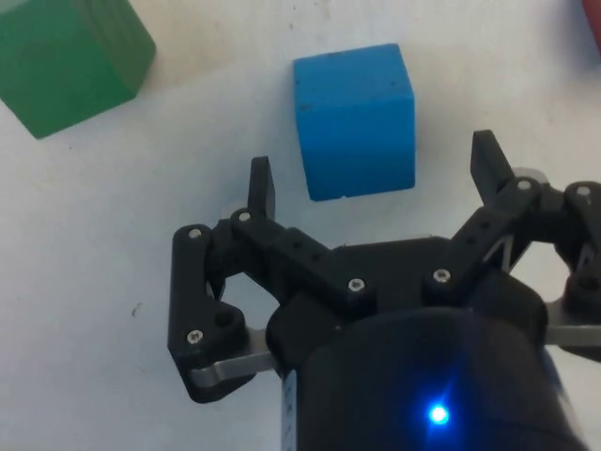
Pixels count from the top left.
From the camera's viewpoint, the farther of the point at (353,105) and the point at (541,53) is the point at (541,53).
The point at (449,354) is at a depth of 0.111 m.
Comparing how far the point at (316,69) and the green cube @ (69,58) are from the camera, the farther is the point at (316,69).
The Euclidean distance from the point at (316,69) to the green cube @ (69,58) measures 0.104 m.
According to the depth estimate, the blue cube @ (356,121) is 0.238 m from the camera.
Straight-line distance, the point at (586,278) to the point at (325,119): 0.130 m.
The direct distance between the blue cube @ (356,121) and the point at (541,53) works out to 0.105 m.
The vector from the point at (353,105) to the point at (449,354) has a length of 0.145 m.
